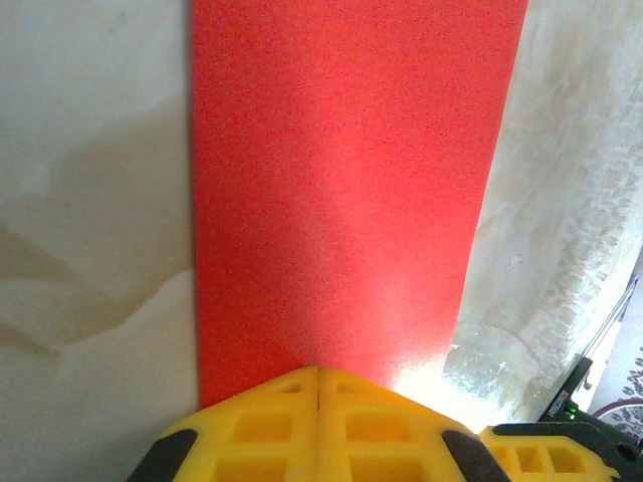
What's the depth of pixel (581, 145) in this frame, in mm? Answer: 182 mm
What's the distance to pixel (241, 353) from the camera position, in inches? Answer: 3.0 in
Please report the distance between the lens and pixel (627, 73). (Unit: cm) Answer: 19.7 cm
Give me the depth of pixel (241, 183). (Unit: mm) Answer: 63 mm
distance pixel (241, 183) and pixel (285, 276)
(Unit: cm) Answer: 2.2 cm
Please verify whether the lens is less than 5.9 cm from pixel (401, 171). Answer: No
